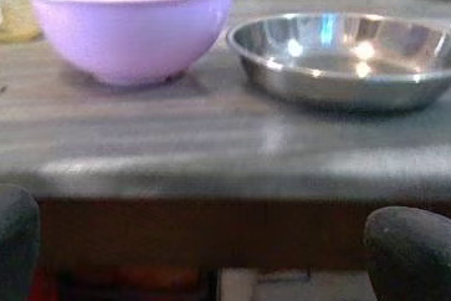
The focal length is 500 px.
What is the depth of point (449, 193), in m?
0.238
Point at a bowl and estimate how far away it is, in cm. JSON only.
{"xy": [132, 19], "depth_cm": 28.5}
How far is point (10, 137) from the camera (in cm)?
28.3
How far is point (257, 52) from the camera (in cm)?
35.5
